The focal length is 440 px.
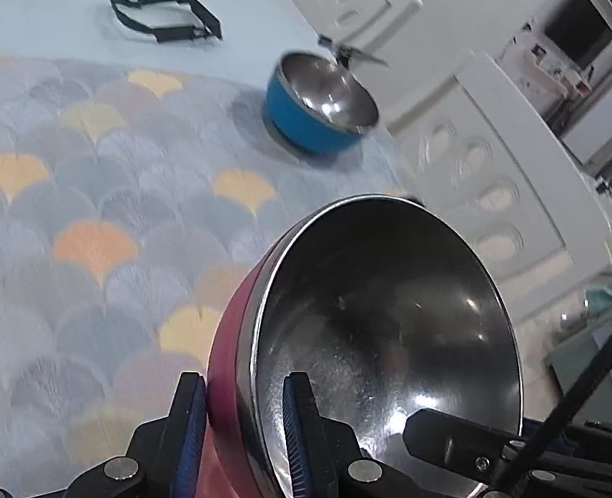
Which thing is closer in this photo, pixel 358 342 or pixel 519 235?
pixel 358 342

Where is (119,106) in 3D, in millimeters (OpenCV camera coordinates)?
(-162, -130, 352)

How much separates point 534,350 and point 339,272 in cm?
199.4

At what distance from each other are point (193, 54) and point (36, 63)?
7.60 inches

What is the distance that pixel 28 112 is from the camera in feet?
0.984

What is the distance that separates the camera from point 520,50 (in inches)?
133.04

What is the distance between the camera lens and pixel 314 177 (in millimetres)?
425

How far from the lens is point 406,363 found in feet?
0.578

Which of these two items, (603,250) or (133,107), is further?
(603,250)

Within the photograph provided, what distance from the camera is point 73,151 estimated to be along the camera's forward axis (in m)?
0.302

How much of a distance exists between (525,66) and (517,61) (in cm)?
13.5

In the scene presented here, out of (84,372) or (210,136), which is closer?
(84,372)

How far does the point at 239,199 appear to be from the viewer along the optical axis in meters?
0.360

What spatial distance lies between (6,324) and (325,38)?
0.510 m

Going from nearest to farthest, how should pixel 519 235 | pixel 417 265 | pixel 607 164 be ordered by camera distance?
pixel 417 265 < pixel 519 235 < pixel 607 164

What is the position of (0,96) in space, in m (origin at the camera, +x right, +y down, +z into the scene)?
(-0.255, -0.137, 0.293)

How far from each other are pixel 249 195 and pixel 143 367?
0.177 m

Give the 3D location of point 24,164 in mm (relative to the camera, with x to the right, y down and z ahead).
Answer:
(-206, -66, 274)

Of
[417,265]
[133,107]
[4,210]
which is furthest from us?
[133,107]

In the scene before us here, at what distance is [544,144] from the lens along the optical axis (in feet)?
1.571

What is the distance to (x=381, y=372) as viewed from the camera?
17.7 cm

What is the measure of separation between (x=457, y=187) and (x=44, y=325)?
51.2 centimetres

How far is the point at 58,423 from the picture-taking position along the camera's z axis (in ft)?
0.648
